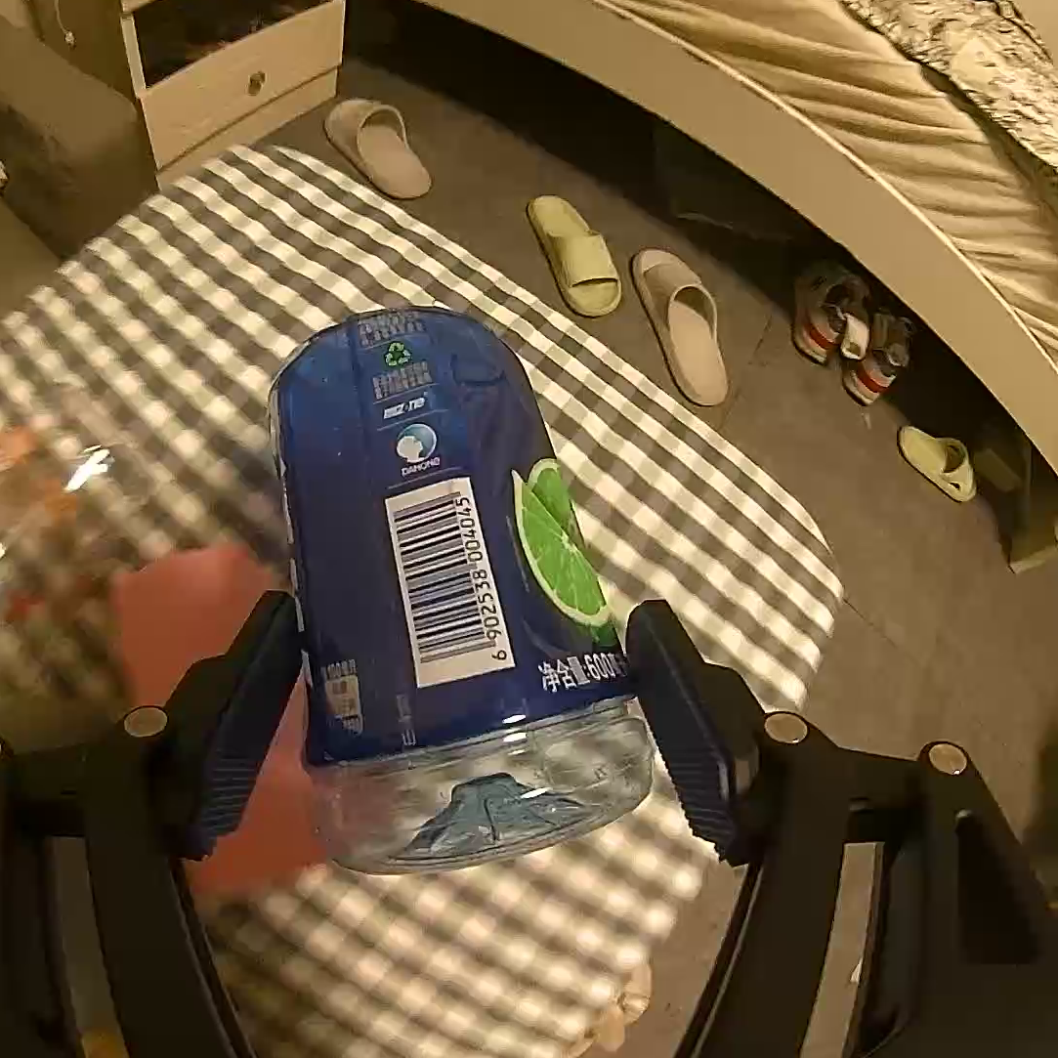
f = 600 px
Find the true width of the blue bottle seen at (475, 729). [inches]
2.2

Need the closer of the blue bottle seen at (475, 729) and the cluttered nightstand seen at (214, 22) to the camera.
blue bottle

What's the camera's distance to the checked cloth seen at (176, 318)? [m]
0.241

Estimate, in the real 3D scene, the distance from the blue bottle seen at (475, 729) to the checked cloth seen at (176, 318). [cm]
22.6

